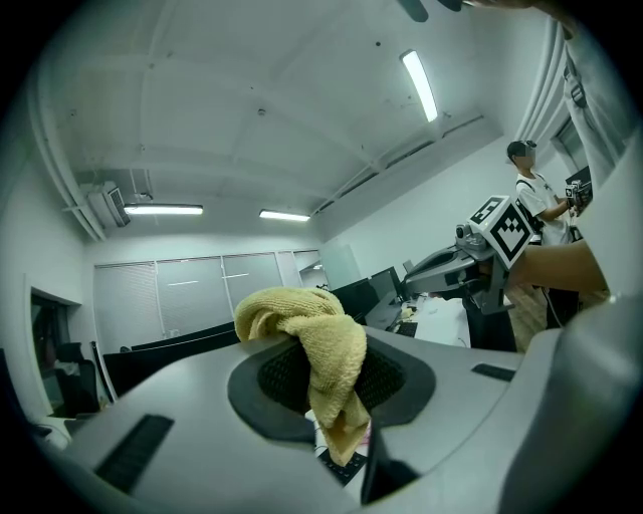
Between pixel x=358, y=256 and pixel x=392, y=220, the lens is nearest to pixel x=392, y=220.
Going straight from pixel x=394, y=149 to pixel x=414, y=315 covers 3.4 metres.
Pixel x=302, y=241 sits 4.1 metres from the camera.
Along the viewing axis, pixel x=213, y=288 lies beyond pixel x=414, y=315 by 1.1 metres.
